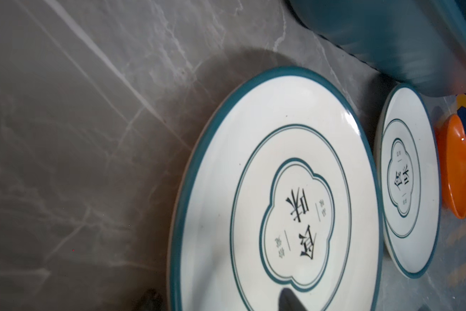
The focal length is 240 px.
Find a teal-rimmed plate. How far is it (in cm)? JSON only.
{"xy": [406, 152], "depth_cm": 27.3}
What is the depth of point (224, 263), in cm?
11.5
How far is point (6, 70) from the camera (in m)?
0.075
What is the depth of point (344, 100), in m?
0.165
